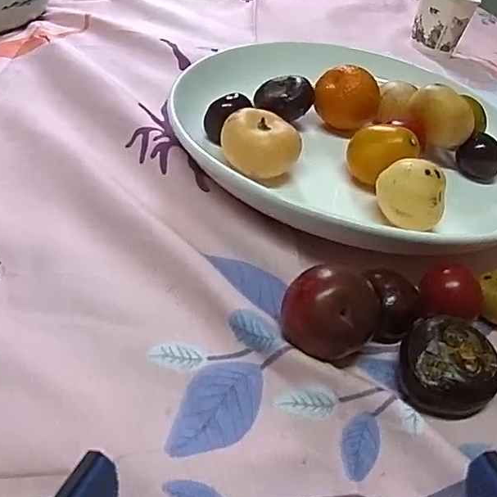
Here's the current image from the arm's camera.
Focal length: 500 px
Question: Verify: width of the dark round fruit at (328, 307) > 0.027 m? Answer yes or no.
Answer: Yes

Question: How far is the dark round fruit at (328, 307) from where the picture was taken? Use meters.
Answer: Maybe 0.194 m.

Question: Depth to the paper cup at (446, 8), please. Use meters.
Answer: The paper cup at (446, 8) sits about 0.455 m away.

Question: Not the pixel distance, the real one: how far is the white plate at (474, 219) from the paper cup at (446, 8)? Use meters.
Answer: It's about 0.327 m.

